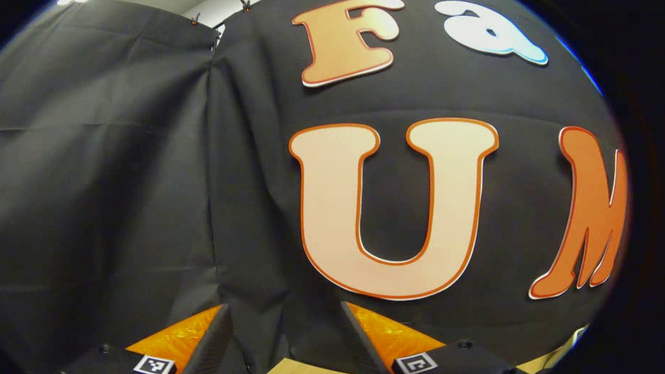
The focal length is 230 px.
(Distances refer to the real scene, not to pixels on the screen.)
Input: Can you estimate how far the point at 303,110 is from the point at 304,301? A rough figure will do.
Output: 0.48 m
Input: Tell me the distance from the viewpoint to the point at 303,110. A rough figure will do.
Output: 0.44 m
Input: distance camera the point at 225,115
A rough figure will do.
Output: 0.56 m
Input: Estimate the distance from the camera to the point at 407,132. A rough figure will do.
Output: 0.33 m
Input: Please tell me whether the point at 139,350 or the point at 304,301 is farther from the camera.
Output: The point at 304,301
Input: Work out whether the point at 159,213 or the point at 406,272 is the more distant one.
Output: The point at 159,213
